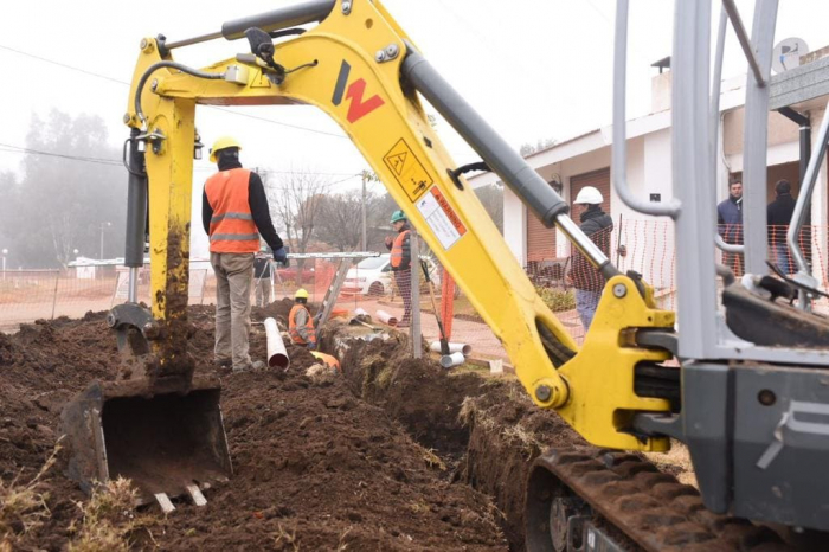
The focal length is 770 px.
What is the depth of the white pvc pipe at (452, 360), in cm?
770.9
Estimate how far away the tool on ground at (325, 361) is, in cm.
928.1
